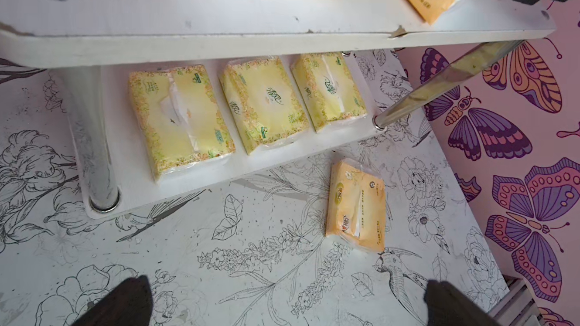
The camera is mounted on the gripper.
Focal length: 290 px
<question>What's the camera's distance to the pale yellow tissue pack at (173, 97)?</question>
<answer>The camera is 0.349 m from the pale yellow tissue pack at (173, 97).</answer>
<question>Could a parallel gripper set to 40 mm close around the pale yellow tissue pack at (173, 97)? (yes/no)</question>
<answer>no</answer>
